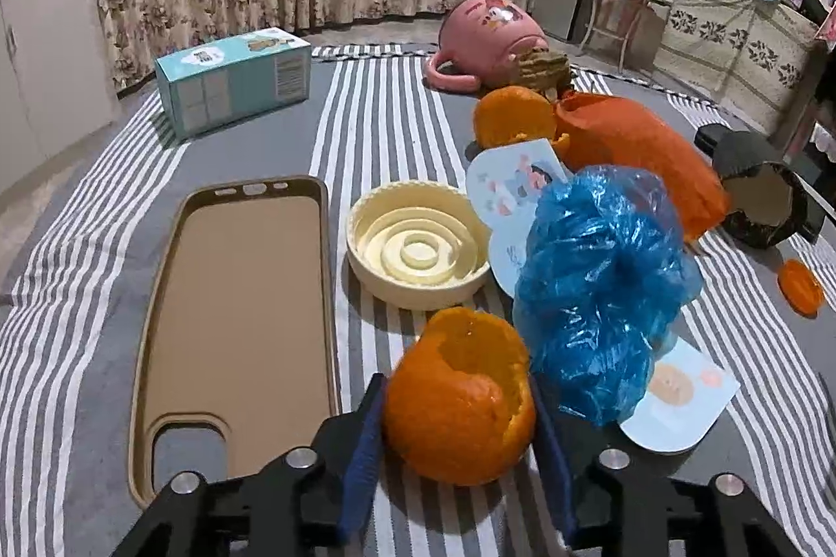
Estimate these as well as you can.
**If two balls were rolled at equal speed straight from the camera, one to the hollow orange peel and one to the cream lid, which object would be hit first, the cream lid or the hollow orange peel?**
the hollow orange peel

**If this photo were converted to a disparity image with closer points shown lighter, which would be lighter, the cream lid or the hollow orange peel?**
the hollow orange peel

